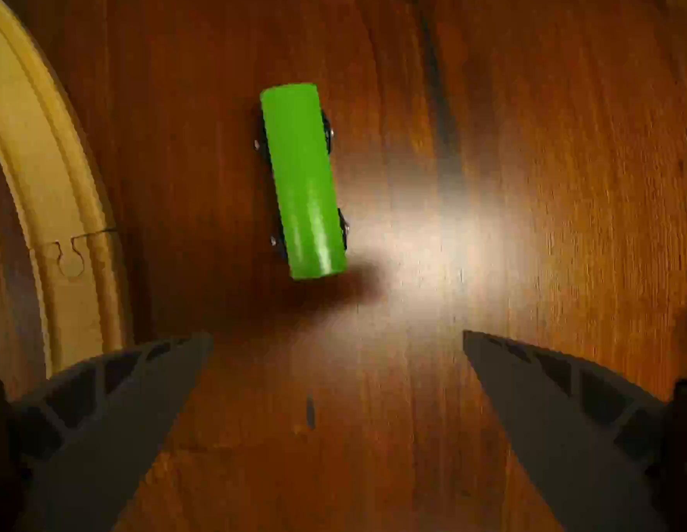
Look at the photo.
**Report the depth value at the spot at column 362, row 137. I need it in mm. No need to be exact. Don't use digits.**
one hundred seventy-one millimetres

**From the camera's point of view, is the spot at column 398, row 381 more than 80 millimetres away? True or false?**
true

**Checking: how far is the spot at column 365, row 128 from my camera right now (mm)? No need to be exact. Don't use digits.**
one hundred seventy-one millimetres

